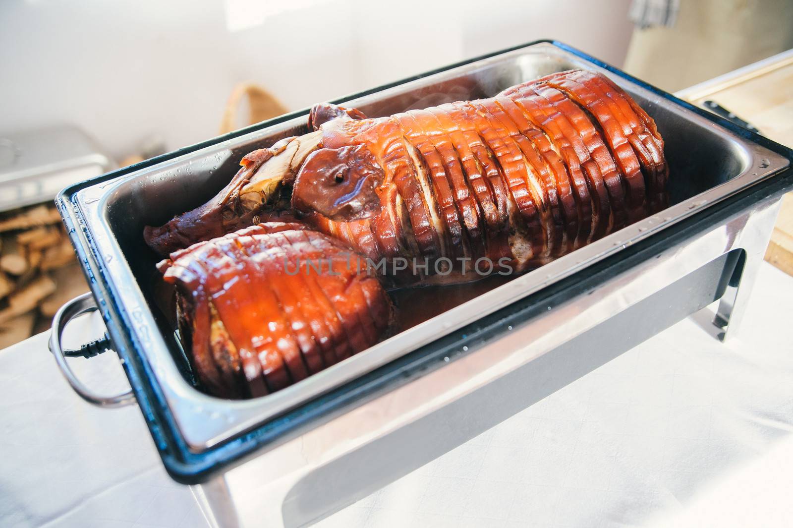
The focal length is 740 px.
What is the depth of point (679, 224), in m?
0.512
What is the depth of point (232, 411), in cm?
42.0
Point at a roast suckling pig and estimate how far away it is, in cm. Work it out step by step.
Pixel: (410, 209)
Opposite edges: (180, 284), (652, 126)
Size in pixels = √((652 − 180)² + (284 − 126)²) = 498 px
Physical size ≈ 37.9 cm
Distance from the camera = focal length × physical size ÷ size in pixels = 740 × 37.9 ÷ 498 = 56.3 cm
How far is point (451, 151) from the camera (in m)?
0.558
